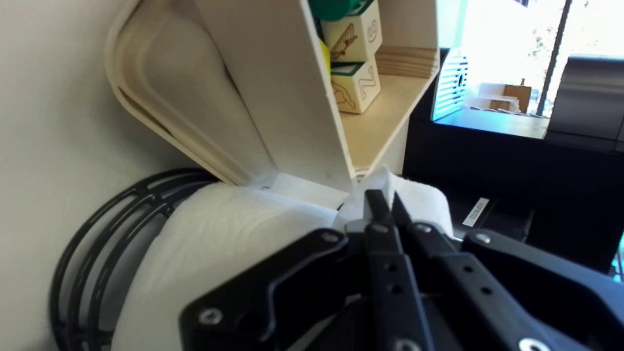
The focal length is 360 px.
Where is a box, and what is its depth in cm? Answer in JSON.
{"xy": [352, 34], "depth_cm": 22.8}
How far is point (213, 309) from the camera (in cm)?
8.7
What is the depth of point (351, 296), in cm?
12.6
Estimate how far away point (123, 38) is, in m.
0.169
